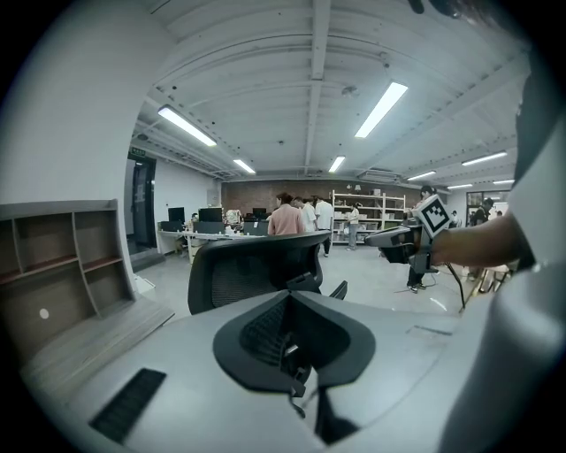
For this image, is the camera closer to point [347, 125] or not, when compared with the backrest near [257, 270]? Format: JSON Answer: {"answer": false}
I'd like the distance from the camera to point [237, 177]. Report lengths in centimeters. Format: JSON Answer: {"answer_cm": 526}
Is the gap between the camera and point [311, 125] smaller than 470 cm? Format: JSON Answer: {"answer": true}
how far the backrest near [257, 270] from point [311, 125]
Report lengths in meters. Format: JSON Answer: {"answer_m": 2.65}
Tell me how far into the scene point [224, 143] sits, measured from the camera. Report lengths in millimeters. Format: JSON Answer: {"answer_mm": 2945}
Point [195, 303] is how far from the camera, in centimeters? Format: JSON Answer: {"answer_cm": 20}
